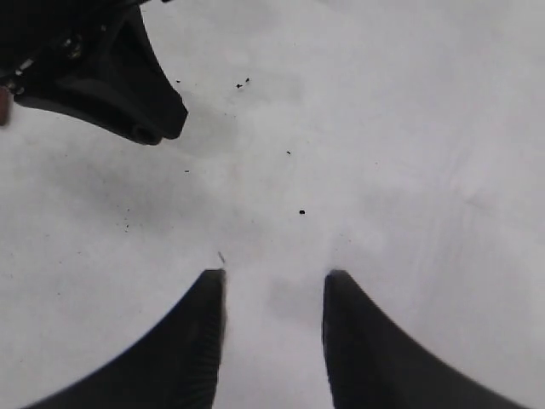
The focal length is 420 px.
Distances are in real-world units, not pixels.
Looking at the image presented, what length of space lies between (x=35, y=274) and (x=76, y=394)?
0.861 ft

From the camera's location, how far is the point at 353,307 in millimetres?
94

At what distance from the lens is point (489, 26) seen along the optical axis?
1.269 feet

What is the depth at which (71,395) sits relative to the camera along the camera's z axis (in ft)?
0.198

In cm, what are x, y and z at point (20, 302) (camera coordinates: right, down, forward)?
(-17.0, 7.6, 27.8)

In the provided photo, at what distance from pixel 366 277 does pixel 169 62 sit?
231mm

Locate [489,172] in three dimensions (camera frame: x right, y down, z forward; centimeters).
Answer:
(17.4, -1.2, 34.4)

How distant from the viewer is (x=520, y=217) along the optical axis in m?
0.335

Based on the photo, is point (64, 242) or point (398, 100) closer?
point (64, 242)

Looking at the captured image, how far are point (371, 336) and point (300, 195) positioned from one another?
23.9 cm

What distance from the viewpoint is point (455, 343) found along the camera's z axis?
0.988ft

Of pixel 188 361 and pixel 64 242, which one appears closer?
pixel 188 361

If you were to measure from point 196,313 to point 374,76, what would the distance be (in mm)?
313

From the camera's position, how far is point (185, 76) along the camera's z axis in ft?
1.113

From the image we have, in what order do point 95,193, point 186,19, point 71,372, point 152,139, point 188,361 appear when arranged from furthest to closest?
point 186,19 → point 95,193 → point 71,372 → point 152,139 → point 188,361

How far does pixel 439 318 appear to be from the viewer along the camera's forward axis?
30.5 centimetres

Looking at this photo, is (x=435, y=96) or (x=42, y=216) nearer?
(x=42, y=216)

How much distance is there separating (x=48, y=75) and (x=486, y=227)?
0.313 metres

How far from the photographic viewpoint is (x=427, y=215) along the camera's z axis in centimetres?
32.7

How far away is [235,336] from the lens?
11.27 inches

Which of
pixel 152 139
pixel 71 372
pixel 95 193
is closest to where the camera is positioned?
pixel 152 139

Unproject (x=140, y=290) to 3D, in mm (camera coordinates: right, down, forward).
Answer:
(-95, 71, 288)

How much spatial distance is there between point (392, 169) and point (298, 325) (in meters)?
0.142
